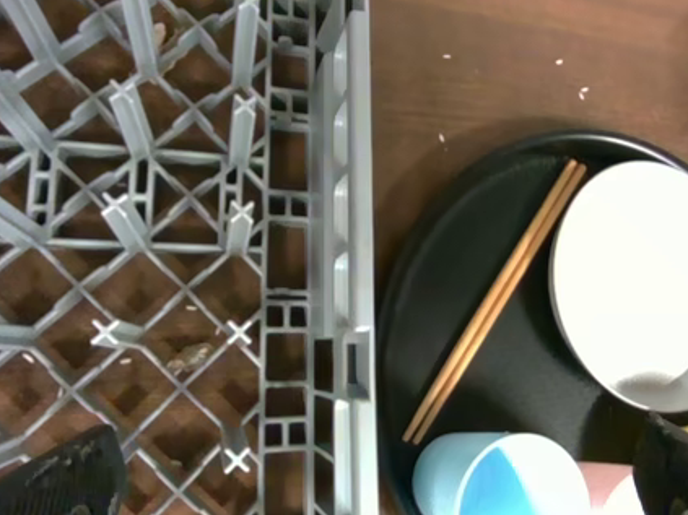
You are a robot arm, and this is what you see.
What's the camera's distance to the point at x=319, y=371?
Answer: Approximately 31.5 cm.
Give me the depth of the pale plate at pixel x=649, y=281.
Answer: 39.3 cm or so.
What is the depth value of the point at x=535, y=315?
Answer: About 36.7 cm from the camera.
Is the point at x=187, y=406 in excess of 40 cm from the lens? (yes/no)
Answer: No
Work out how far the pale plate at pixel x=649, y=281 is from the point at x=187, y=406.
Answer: 34.4 cm or so.
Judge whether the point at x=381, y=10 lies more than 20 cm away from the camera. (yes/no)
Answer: Yes
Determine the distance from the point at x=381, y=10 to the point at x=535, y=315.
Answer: Just about 24.9 cm.
